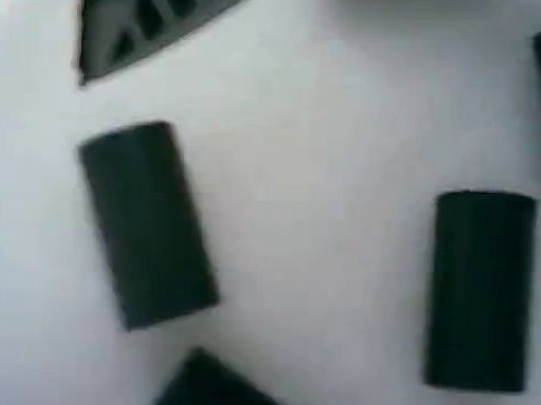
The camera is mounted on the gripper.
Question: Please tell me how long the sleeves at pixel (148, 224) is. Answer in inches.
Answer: 3.0

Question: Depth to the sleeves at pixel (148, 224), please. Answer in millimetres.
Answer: 196

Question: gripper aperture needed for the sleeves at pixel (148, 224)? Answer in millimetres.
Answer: 39

